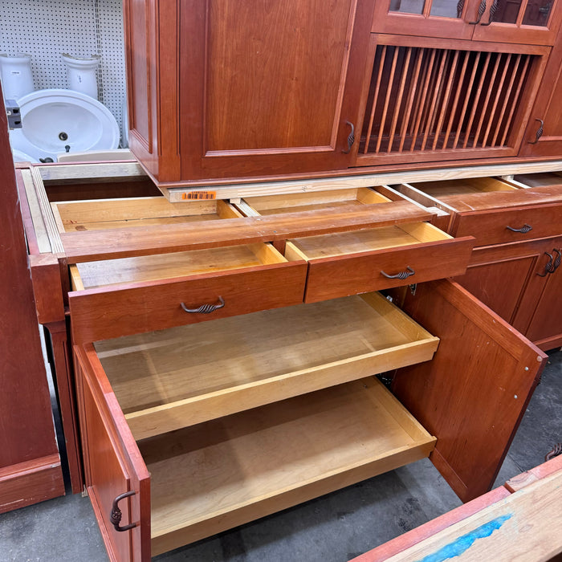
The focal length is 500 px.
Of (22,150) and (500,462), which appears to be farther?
(22,150)

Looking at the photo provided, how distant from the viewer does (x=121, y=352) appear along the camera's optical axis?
1355 mm

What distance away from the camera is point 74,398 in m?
1.22

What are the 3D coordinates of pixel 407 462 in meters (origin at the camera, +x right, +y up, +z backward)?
(0.36, -0.52, -1.43)

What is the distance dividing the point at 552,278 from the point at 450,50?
88cm

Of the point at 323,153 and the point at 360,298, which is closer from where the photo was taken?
the point at 323,153

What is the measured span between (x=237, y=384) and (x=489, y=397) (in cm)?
63

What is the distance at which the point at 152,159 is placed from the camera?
1.24 metres

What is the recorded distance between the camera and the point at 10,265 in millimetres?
1076

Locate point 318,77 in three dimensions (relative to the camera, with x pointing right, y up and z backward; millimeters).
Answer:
(94, 510, -1260)

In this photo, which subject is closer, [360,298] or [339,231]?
[339,231]

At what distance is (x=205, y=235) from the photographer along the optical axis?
113 centimetres

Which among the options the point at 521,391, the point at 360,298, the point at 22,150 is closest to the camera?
the point at 521,391

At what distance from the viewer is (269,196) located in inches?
58.2

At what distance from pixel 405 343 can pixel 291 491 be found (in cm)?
54

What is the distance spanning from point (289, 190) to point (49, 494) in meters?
1.06

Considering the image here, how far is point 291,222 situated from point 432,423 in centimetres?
74

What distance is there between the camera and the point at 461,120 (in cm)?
156

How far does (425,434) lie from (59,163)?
4.23 ft

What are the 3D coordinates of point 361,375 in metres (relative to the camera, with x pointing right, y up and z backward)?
(0.21, -0.25, -1.34)

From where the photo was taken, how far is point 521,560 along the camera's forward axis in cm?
55

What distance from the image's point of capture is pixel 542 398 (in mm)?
1938

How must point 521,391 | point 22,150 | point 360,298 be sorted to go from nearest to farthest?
point 521,391, point 360,298, point 22,150
